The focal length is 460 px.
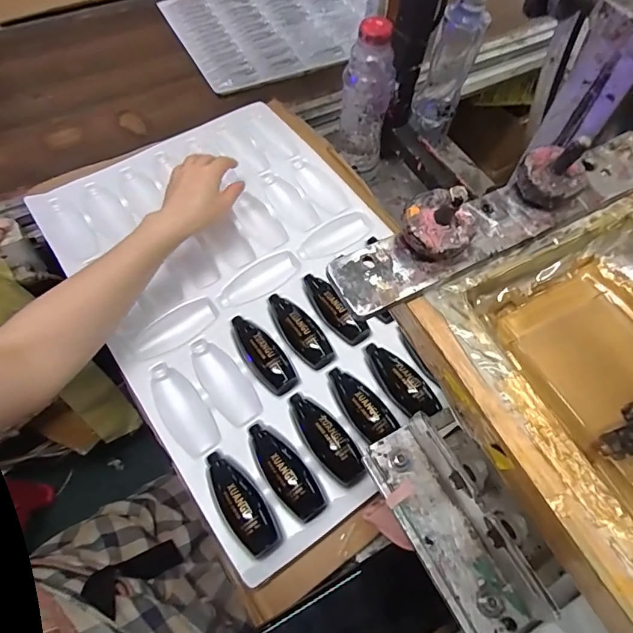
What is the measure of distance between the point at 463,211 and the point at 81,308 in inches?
14.41

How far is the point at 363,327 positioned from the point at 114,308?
263mm

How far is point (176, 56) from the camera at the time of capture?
0.906m

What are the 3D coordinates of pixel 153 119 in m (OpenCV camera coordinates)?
(-0.298, -0.361, 0.838)

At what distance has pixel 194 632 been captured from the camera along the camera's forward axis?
1.523ft

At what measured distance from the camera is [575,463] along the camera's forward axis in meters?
0.174

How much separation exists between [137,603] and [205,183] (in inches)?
17.28

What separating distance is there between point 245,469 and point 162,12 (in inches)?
38.79

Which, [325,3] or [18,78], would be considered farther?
[325,3]

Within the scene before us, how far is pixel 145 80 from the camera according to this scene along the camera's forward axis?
877 millimetres

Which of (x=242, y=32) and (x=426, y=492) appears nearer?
(x=426, y=492)

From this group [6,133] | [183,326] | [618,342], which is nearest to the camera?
[618,342]

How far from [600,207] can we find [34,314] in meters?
0.430

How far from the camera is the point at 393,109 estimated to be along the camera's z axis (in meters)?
0.632

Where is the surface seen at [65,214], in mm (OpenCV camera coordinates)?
(-335, -136, 611)

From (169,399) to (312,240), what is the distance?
0.854 feet

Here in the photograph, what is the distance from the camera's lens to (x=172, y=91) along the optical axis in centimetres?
87.2

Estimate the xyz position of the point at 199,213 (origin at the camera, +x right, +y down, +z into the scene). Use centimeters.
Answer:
(-12.9, -11.3, 50.3)

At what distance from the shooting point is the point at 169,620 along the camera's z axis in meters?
0.453

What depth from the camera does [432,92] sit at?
611 millimetres

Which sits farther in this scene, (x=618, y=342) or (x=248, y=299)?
(x=248, y=299)

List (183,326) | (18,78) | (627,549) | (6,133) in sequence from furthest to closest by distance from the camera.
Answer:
(18,78)
(6,133)
(183,326)
(627,549)

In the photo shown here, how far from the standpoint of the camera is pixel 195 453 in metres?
0.465
